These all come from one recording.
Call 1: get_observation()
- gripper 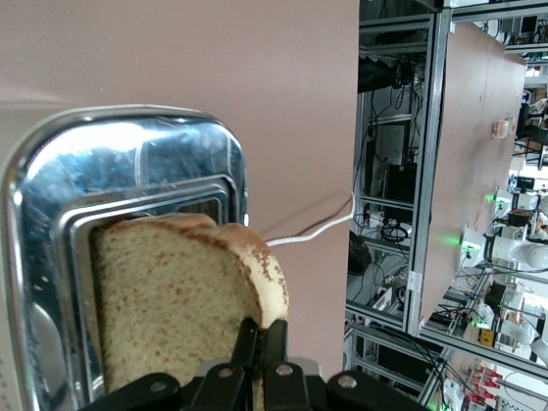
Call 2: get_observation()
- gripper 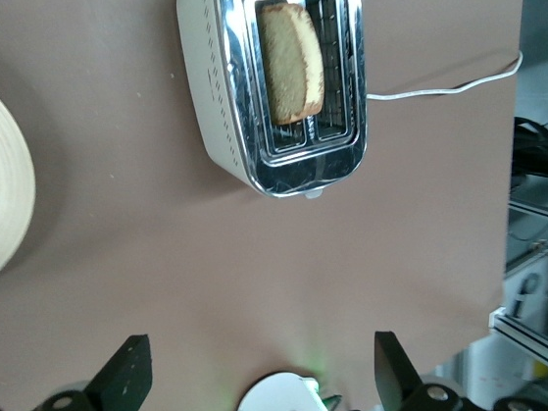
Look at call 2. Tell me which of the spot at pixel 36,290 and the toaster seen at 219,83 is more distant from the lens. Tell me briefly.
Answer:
The spot at pixel 36,290 is farther.
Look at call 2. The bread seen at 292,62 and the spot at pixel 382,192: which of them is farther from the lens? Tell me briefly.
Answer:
It would be the spot at pixel 382,192.
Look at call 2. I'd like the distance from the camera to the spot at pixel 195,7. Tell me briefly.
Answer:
Looks like 37.9 cm.
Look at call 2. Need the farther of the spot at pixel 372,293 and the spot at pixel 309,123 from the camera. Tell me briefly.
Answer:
The spot at pixel 372,293, I'd say.
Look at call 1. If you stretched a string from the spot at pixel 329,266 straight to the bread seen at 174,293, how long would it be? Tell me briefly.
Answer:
Around 62.9 cm.
